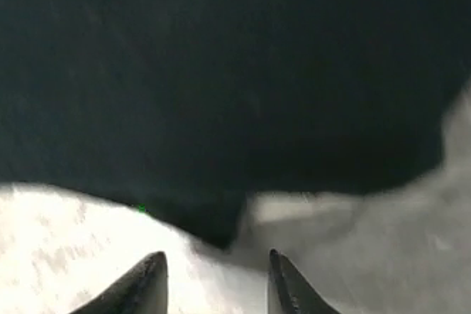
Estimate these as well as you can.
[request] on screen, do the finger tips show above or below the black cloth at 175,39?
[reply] Below.
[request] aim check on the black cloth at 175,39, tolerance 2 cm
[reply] No.
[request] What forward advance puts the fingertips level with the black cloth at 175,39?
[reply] 1.5 in.
